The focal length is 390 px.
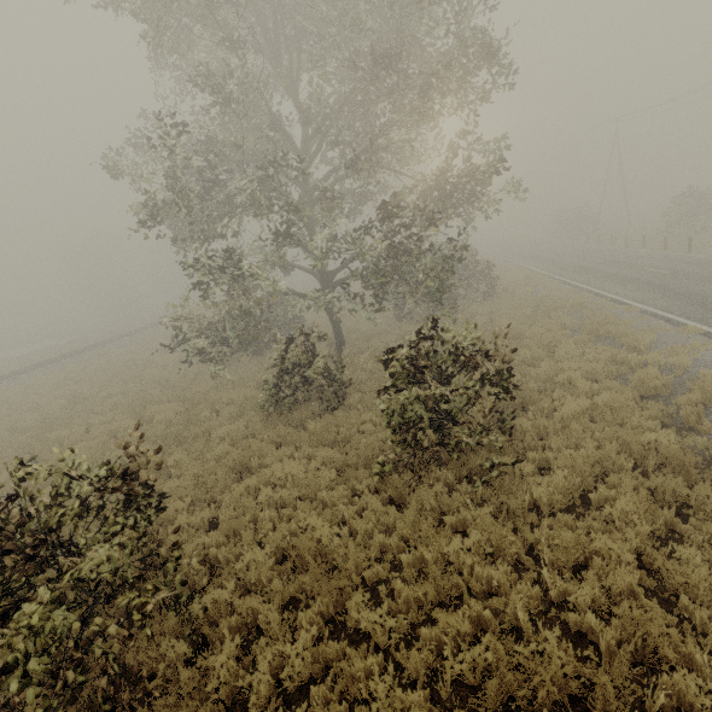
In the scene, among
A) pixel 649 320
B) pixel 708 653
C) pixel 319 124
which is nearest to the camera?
pixel 708 653

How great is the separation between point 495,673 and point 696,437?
6105mm

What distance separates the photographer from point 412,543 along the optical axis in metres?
6.25

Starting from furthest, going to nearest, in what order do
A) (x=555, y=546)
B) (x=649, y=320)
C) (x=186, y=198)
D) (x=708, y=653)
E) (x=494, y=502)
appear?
(x=649, y=320) → (x=186, y=198) → (x=494, y=502) → (x=555, y=546) → (x=708, y=653)

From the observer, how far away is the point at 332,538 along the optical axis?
249 inches

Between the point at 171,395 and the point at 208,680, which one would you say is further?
the point at 171,395

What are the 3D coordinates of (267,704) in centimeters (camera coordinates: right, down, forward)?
(-106, 412, 459)

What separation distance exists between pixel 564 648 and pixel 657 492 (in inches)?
132

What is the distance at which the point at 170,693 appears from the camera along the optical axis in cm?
484

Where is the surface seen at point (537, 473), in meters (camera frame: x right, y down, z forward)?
(3.53, 2.29, 7.65)

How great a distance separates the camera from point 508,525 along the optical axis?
5838 millimetres

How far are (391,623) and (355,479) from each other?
3.26 meters

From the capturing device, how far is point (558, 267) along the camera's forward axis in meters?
28.0

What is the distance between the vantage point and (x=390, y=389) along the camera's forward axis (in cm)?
770

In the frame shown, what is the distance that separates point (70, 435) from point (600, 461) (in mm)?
16674

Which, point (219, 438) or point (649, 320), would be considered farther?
point (649, 320)

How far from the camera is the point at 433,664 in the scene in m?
4.66

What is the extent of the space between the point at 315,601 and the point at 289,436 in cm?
497

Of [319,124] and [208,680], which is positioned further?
[319,124]

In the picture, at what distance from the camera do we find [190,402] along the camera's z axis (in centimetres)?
1469
